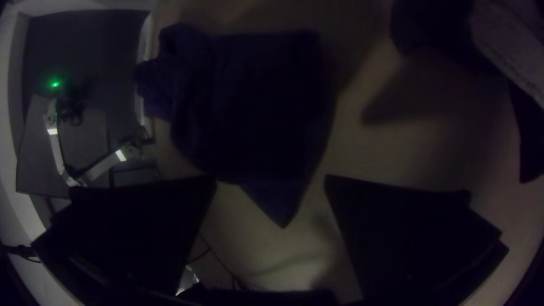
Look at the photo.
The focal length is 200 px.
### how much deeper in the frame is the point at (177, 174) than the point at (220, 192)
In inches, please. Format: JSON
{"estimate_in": 6.4}

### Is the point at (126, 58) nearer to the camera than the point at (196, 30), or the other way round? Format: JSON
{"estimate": "point at (196, 30)"}

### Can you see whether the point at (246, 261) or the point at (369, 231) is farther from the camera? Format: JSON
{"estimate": "point at (246, 261)"}

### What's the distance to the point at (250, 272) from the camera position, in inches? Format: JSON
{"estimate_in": 9.9}

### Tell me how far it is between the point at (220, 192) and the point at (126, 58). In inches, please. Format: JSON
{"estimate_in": 54.1}

